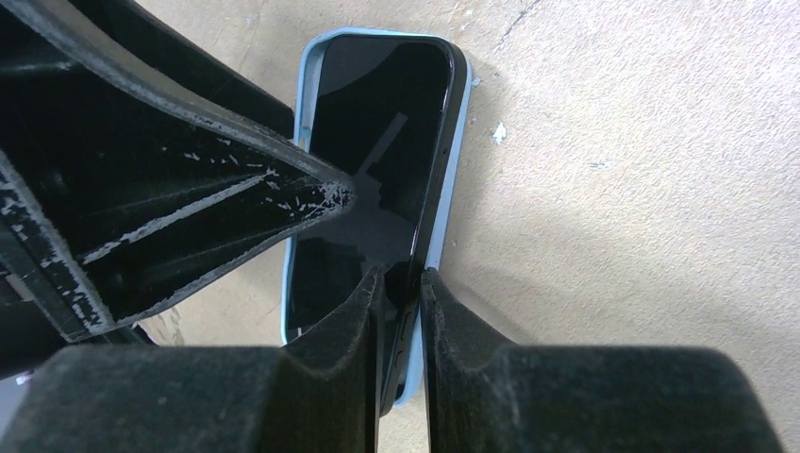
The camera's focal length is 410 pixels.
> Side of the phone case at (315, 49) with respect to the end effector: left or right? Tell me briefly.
With respect to the fingers, the phone case at (315, 49) is located on the left.
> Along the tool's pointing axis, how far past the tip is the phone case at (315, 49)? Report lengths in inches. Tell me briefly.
To be level with the phone case at (315, 49), the gripper must still advance 3.0 inches.
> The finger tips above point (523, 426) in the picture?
Yes.
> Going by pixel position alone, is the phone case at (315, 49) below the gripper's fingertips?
No.
